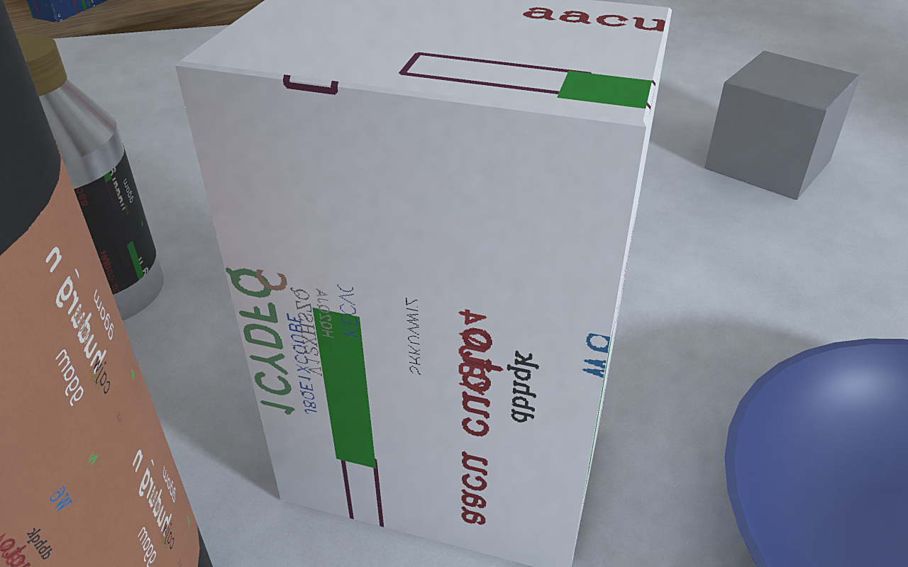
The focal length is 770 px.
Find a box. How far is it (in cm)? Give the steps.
Pixel: (430, 248)
Edges: (213, 219), (622, 290)
Size in pixels = sqrt((622 - 213)^2 + (290 - 219)^2) = 415 px
Real size: about 10.0 cm
Distance = focal length * real size / size in pixels = 770 * 10.0 / 415 = 18.6 cm
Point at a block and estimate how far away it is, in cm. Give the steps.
Pixel: (779, 122)
Edges: (755, 185), (798, 60)
Size in pixels = sqrt((798 - 755)^2 + (185 - 60)^2) = 132 px
Real size: about 7.2 cm
Distance = focal length * real size / size in pixels = 770 * 7.2 / 132 = 42.0 cm
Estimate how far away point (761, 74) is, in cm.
40.8
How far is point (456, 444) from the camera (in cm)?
21.8
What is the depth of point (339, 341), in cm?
20.5
